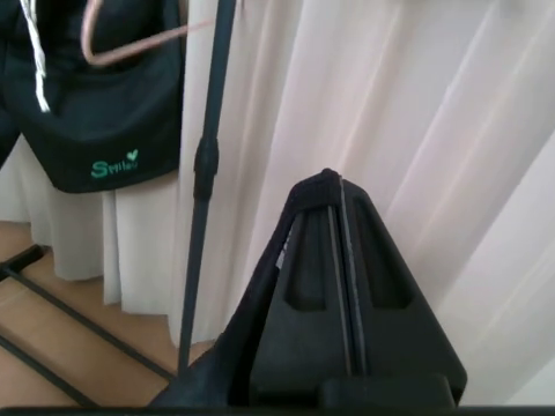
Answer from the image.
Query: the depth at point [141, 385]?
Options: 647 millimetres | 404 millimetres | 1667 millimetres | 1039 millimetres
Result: 1039 millimetres
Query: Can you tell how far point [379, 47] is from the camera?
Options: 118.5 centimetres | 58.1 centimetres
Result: 58.1 centimetres
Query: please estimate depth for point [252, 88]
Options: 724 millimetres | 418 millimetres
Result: 724 millimetres
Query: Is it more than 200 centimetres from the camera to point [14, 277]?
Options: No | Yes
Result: No
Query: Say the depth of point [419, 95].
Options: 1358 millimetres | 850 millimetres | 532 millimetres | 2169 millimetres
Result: 532 millimetres
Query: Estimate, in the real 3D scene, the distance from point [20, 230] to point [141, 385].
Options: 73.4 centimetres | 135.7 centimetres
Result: 73.4 centimetres
